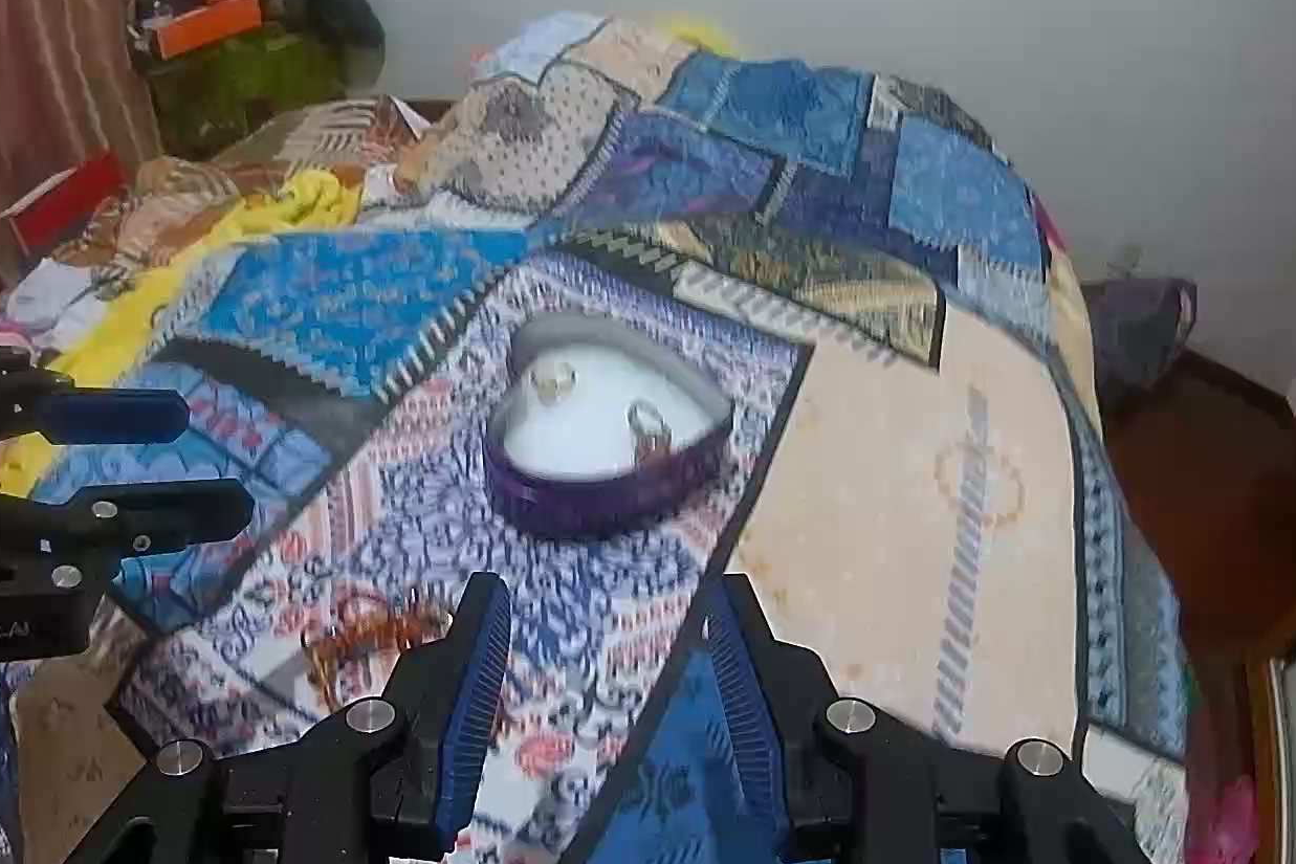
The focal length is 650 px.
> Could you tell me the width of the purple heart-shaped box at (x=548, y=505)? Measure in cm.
9.2 cm
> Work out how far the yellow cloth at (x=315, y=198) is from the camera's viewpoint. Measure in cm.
68.7 cm
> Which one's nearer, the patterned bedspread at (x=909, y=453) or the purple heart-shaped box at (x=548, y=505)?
the purple heart-shaped box
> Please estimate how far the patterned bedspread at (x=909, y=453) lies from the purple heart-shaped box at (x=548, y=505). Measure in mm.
182 mm
